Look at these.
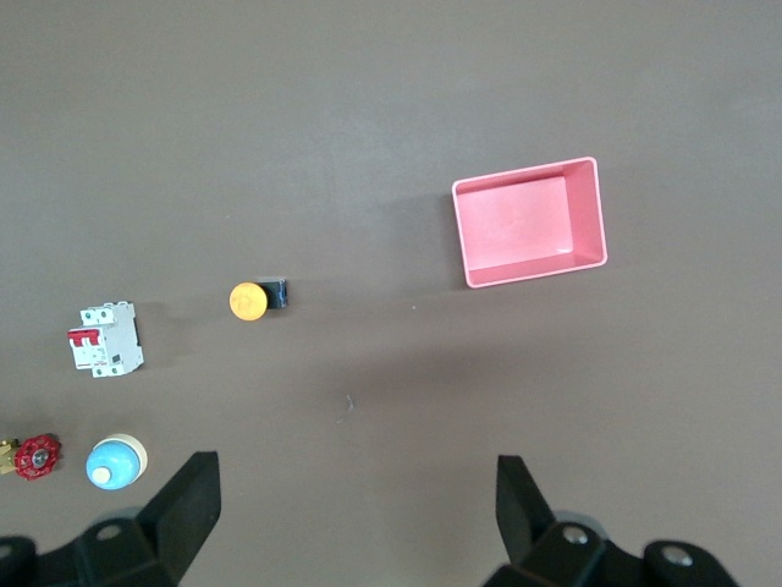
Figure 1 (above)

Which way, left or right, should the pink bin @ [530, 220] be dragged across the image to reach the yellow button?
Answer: Left
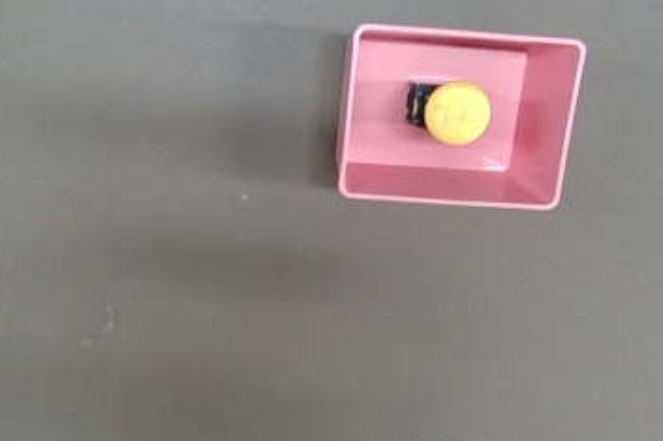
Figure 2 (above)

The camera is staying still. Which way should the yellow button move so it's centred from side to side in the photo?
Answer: Left
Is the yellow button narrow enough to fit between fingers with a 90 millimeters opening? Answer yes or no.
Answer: Yes
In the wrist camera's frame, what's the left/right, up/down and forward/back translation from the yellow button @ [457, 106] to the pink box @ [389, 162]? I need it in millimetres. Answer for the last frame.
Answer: 25 millimeters left; 30 millimeters down; 85 millimeters forward
